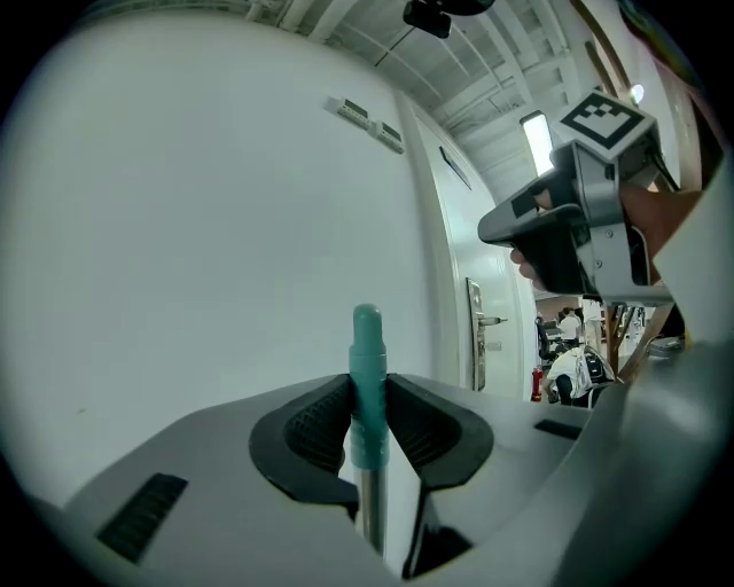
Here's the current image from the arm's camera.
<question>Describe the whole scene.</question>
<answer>A gripper with black jaws holds a teal and silver rod-shaped object upright in front of a plain white wall. At the right, a person's hand holds a grey and black device with a square marker on top, near a white door with a metal handle. Exposed white beams and pipes run across the ceiling, and people and clutter are visible in the background.</answer>
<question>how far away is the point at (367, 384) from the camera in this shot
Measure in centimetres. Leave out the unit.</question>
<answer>9.6</answer>
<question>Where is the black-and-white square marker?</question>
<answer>On top of the hand-held device at the right.</answer>
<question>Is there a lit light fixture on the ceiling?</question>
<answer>Yes, a bright light is on overhead at the right.</answer>
